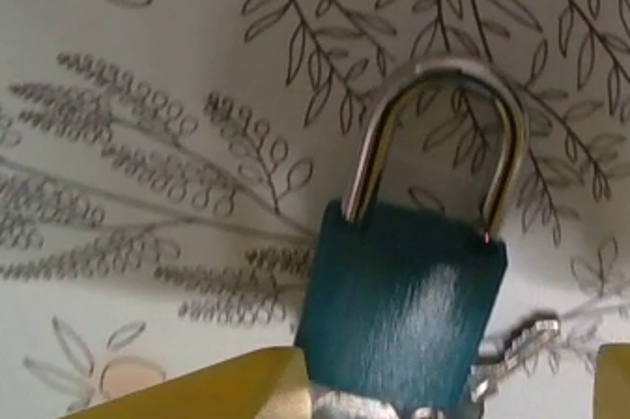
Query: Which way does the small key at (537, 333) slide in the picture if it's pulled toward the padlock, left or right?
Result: Left
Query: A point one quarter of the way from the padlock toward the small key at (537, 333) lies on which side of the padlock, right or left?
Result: Right
